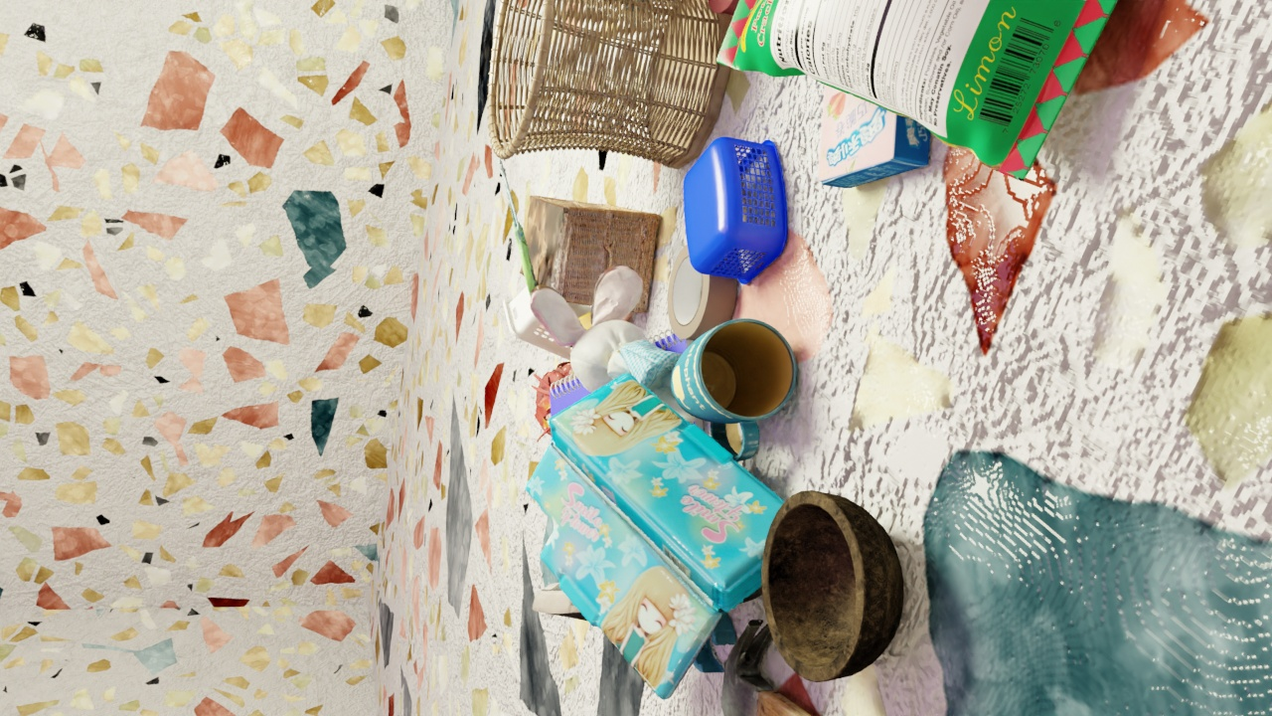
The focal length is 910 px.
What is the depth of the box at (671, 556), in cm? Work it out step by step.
Endpoints: (553, 417), (752, 596)
Actual size ≈ 21.5 cm
Apparent size = √((752 − 553)² + (596 − 417)²) = 268 px
Distance from the camera = focal length × actual size ÷ apparent size = 910 × 21.5 ÷ 268 = 73.0 cm
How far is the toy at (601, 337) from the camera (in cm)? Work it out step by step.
Endpoints: (540, 288), (564, 407)
Actual size ≈ 12.0 cm
Apparent size = √((564 − 540)² + (407 − 288)²) = 121 px
Distance from the camera = focal length × actual size ÷ apparent size = 910 × 12.0 ÷ 121 = 90.2 cm
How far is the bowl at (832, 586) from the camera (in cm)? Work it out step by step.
Endpoints: (824, 492), (824, 681)
Actual size ≈ 12.6 cm
Apparent size = 681 − 492 = 189 px
Distance from the camera = focal length × actual size ÷ apparent size = 910 × 12.6 ÷ 189 = 60.7 cm
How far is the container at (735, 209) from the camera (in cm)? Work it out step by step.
Endpoints: (738, 138), (738, 281)
Actual size ≈ 12.6 cm
Apparent size = 281 − 138 = 143 px
Distance from the camera = focal length × actual size ÷ apparent size = 910 × 12.6 ÷ 143 = 80.2 cm
